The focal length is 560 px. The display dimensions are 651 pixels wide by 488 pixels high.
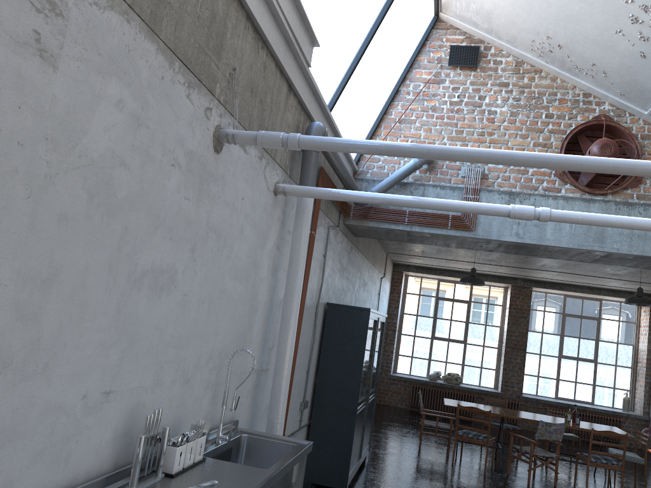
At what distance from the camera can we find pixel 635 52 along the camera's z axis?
6.31m

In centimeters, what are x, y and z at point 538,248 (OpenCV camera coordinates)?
(288, 6, 761)

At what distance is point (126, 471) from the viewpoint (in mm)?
2786

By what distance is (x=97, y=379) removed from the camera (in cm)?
253

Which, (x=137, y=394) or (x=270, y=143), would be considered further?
(x=270, y=143)

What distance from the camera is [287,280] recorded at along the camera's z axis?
482 centimetres

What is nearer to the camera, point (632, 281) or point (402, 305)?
point (632, 281)

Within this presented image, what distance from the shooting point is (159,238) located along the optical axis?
2935mm

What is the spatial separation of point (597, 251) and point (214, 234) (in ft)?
18.2

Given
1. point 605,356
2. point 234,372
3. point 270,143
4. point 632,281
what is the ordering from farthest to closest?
1. point 605,356
2. point 632,281
3. point 234,372
4. point 270,143

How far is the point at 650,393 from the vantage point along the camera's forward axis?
14.2 metres

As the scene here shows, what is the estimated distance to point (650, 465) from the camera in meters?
12.0

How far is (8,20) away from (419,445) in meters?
9.80

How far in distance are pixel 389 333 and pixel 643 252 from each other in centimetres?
926

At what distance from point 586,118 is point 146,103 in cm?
658

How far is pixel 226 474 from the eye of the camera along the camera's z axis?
10.3 ft

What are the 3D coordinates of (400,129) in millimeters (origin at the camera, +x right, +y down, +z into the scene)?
(1060, -1629, 8001)

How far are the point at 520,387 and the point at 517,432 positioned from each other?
4043 millimetres

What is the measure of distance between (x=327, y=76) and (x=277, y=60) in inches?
55.6

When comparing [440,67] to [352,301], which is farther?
[352,301]

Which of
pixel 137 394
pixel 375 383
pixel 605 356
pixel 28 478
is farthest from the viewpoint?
pixel 605 356

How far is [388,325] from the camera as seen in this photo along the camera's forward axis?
15.7 metres

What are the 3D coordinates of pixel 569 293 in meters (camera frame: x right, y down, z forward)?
(6.58, 1.33, 15.23)
